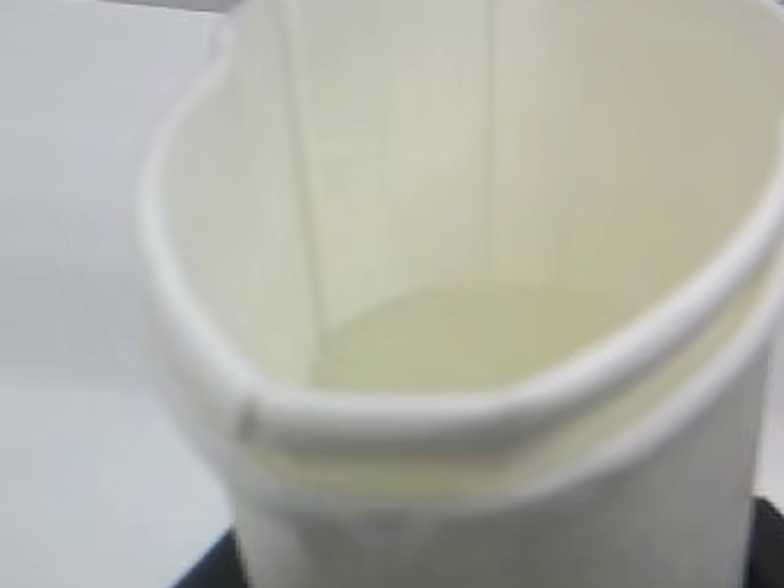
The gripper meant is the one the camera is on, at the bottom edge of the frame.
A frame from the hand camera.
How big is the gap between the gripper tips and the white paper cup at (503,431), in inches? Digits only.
2.1

